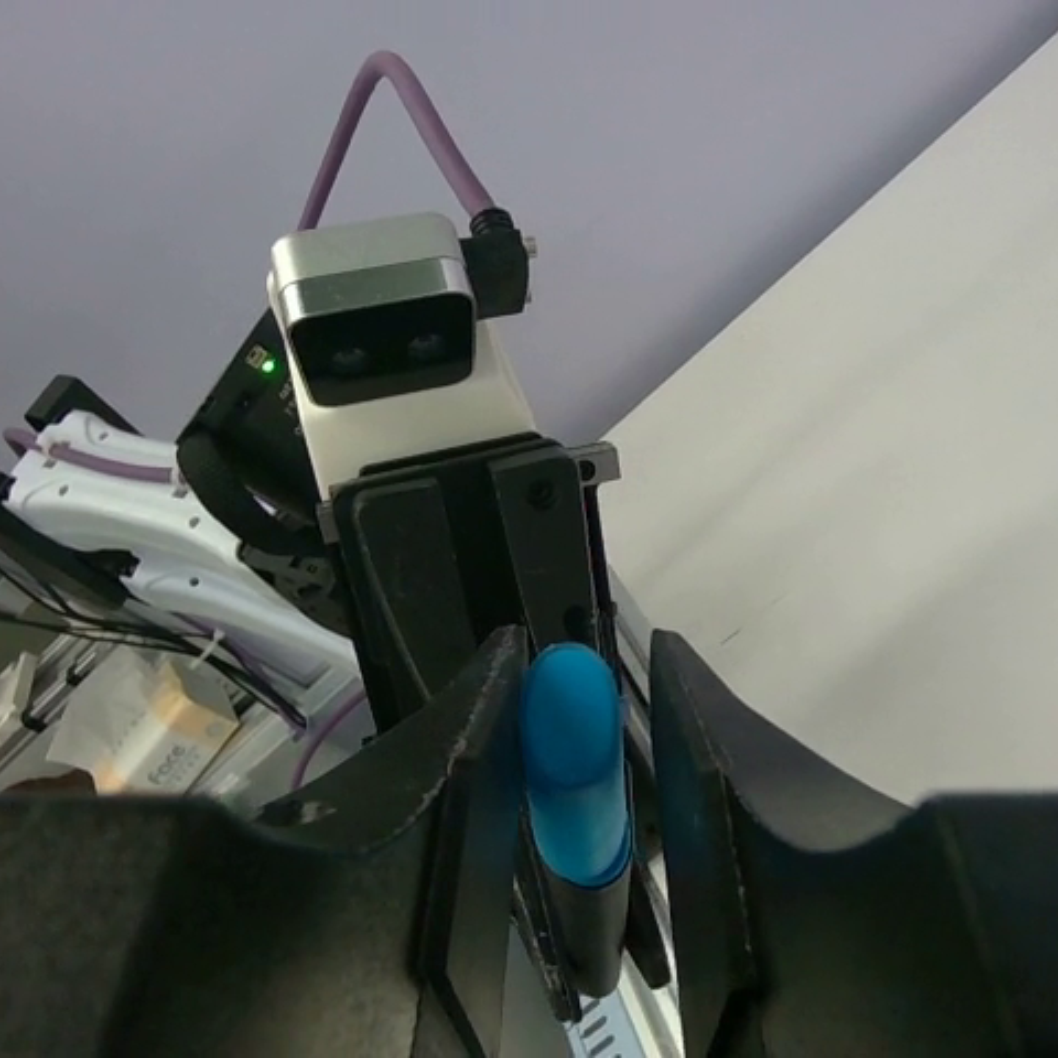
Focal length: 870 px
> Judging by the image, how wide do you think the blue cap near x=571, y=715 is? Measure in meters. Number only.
0.015
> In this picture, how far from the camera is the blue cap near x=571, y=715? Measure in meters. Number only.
0.130
